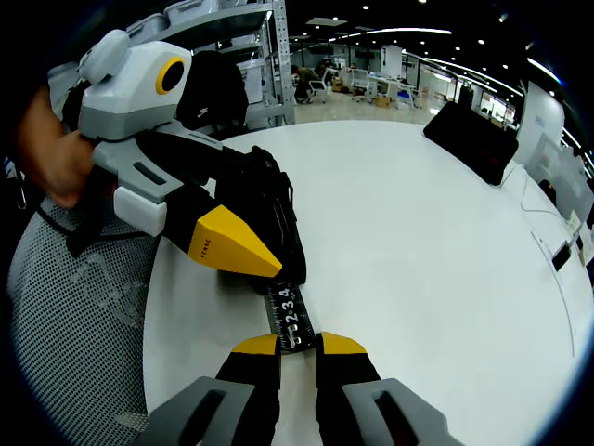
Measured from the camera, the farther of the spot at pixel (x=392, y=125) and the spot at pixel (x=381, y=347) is the spot at pixel (x=392, y=125).
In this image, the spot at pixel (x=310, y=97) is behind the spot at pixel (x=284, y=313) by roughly 3.19 m.
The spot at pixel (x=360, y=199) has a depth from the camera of 0.21 m.
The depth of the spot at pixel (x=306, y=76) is 3.15 m.
